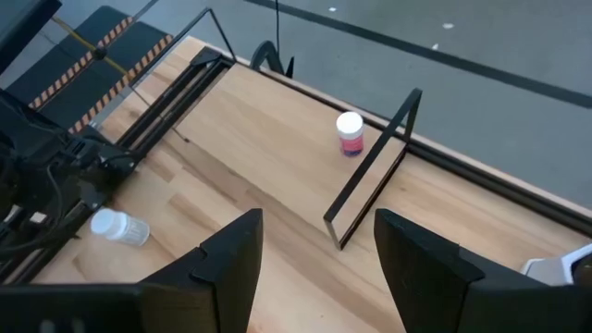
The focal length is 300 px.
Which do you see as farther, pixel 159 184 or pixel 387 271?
pixel 159 184

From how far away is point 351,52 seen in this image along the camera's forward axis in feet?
5.86

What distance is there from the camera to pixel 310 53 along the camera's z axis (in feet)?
6.09

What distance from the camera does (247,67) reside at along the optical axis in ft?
2.14

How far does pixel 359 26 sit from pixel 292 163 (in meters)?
1.66

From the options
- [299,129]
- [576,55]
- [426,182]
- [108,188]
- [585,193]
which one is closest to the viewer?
[426,182]

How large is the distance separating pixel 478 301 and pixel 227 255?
2.05 inches

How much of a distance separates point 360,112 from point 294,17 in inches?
67.97

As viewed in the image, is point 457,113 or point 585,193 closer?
point 585,193

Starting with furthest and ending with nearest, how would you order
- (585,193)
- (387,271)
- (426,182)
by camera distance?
(585,193) > (426,182) > (387,271)

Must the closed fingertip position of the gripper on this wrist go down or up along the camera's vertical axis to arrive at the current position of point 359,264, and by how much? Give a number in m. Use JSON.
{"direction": "down", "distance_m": 0.131}

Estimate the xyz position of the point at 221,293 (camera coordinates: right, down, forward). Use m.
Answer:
(-0.015, 0.026, 0.063)

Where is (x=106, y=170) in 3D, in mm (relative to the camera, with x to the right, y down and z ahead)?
(-386, 4, 618)

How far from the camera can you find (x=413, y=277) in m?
0.08

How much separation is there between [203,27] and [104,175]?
191.9 centimetres

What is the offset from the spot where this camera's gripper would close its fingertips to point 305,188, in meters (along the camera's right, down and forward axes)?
(0.010, 0.014, 0.387)

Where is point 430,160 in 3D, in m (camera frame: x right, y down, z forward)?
(0.233, -0.014, 0.508)

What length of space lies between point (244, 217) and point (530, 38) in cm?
205.0

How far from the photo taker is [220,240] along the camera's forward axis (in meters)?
0.08

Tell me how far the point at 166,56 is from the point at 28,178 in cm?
52.7

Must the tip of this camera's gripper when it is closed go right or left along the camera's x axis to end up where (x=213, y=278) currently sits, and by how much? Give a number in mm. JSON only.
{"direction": "left", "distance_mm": 26}

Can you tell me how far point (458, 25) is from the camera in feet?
5.57

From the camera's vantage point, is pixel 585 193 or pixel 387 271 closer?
pixel 387 271

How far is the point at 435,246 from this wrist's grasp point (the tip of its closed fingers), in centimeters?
4.3

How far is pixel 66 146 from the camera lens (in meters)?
0.45

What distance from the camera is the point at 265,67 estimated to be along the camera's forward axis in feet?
2.33

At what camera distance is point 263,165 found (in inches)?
21.00
